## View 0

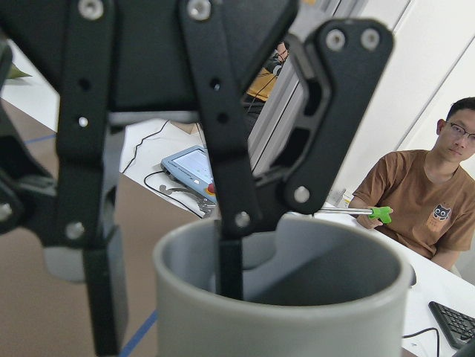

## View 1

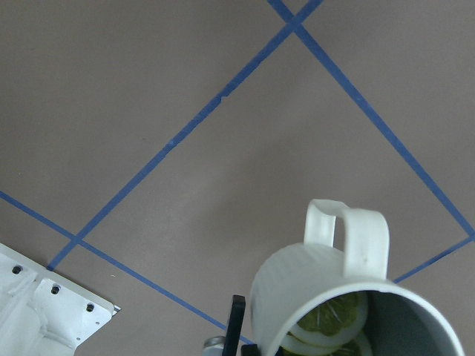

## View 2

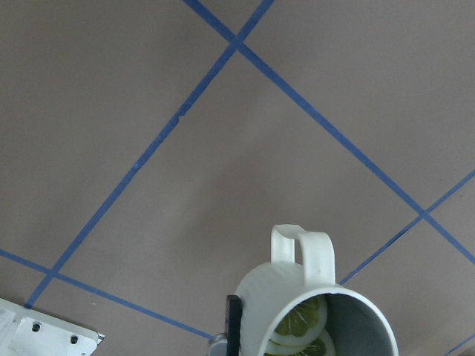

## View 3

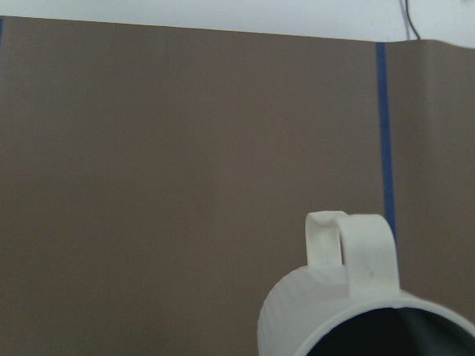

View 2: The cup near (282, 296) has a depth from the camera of twenty-two centimetres.
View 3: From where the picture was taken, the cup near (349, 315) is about fifteen centimetres away.
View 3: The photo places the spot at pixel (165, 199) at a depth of thirty-seven centimetres.
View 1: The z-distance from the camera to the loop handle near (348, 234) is sixteen centimetres.
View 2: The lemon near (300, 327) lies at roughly twenty-six centimetres from the camera.
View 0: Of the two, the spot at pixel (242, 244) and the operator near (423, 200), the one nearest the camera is the spot at pixel (242, 244).
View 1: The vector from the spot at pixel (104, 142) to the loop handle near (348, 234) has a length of thirty-two centimetres.
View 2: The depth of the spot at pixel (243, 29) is thirty-six centimetres.
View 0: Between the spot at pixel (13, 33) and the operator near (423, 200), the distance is one hundred sixty-one centimetres.
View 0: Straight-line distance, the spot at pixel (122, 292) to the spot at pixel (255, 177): six centimetres.
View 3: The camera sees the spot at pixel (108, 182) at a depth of thirty-seven centimetres.
